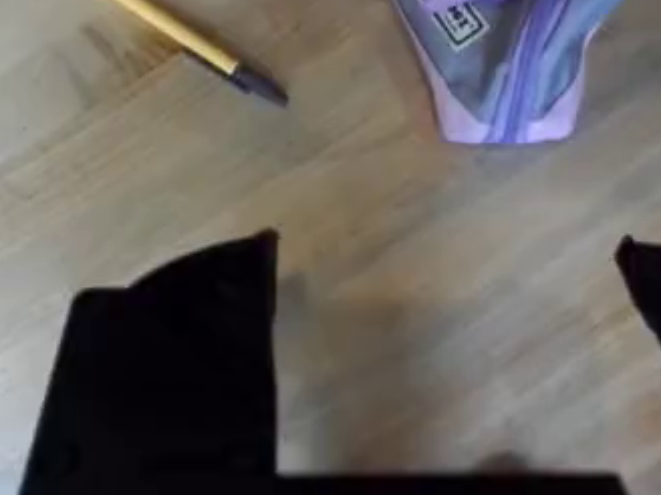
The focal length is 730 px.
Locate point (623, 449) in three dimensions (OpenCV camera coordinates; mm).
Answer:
(150, 104, 392)

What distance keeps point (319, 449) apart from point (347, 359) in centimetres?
4.9

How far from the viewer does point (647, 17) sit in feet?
1.380

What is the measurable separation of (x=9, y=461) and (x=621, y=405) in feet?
1.052

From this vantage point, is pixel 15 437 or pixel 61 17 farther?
pixel 61 17

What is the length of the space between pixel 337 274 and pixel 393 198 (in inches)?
2.05

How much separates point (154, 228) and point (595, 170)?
0.243 m

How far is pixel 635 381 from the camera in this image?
39.6cm

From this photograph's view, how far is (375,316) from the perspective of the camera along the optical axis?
395 mm

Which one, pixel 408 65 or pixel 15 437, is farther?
pixel 408 65

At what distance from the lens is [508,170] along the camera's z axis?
1.336 feet

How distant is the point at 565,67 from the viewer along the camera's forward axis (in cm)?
35.9

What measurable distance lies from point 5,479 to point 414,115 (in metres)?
0.293

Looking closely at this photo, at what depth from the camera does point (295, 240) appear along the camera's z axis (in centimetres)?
39.8

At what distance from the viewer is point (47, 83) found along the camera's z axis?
0.406 meters

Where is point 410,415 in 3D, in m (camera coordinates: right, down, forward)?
(0.041, 0.087, 0.389)

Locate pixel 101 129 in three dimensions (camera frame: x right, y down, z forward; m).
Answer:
(-0.129, -0.066, 0.403)

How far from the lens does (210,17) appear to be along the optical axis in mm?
413

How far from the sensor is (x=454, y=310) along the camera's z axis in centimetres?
39.7

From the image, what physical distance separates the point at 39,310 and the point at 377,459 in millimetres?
196
